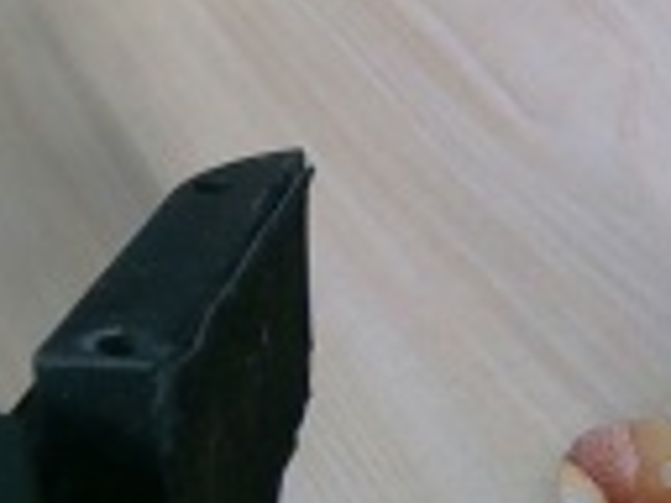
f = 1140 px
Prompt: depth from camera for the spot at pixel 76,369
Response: 0.071 metres

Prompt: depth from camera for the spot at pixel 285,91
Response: 0.276 metres

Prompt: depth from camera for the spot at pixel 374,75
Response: 0.270 metres

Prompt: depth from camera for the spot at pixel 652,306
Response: 0.223 metres

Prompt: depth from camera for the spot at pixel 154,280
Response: 0.081 metres

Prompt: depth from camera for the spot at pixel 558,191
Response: 0.241 metres

